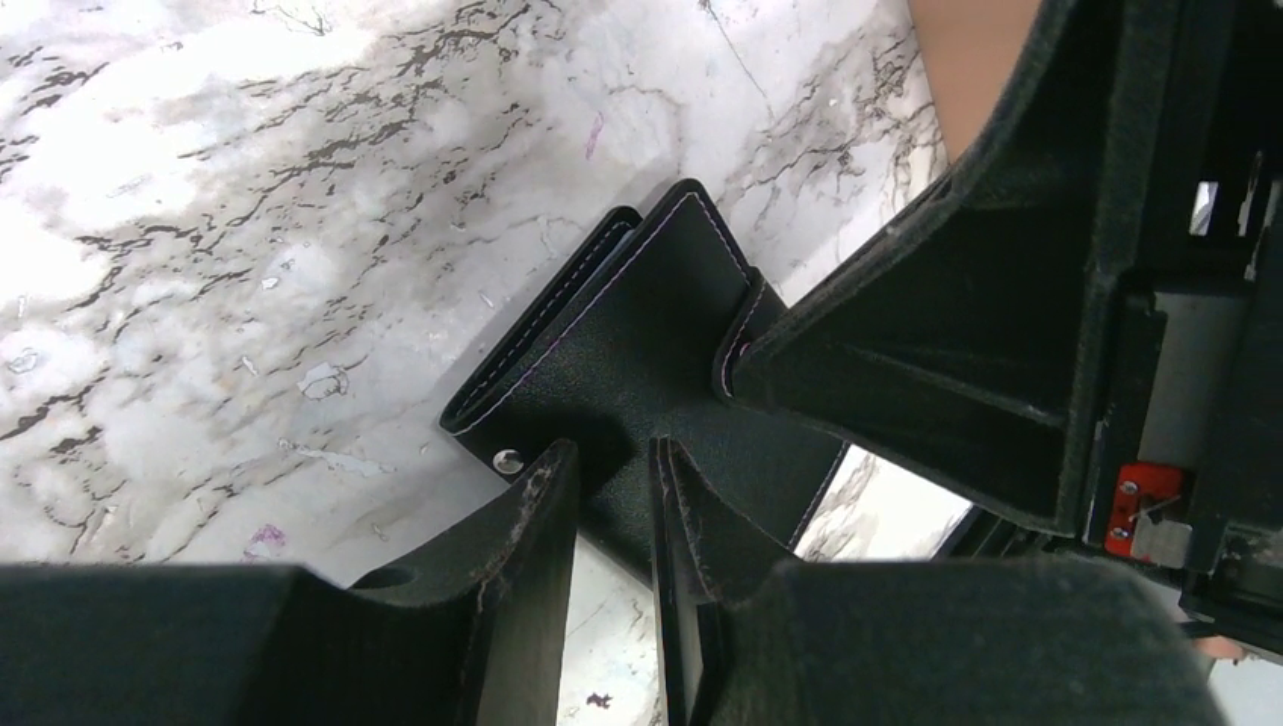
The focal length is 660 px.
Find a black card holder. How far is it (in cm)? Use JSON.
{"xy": [602, 374], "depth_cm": 15.7}
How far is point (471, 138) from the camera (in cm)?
13.9
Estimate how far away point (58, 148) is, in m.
0.101
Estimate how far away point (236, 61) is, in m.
0.112
